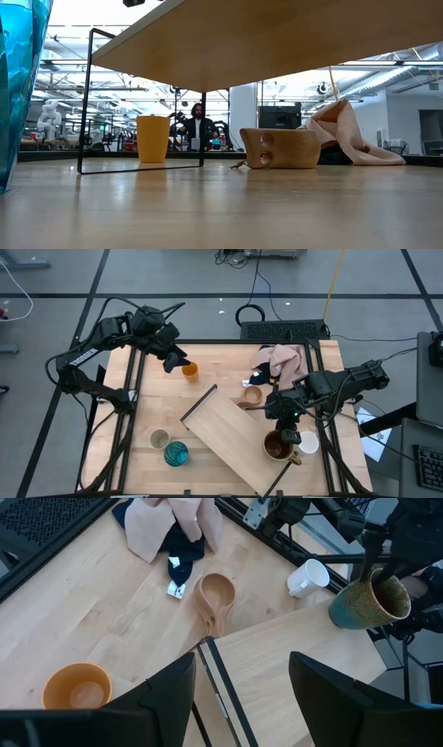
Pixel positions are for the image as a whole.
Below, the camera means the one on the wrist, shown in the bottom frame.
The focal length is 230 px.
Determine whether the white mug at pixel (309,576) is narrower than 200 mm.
yes
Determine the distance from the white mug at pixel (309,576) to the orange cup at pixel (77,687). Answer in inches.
22.3
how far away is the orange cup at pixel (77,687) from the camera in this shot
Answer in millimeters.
367
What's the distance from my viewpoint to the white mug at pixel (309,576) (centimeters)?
59.0
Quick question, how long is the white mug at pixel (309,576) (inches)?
4.6
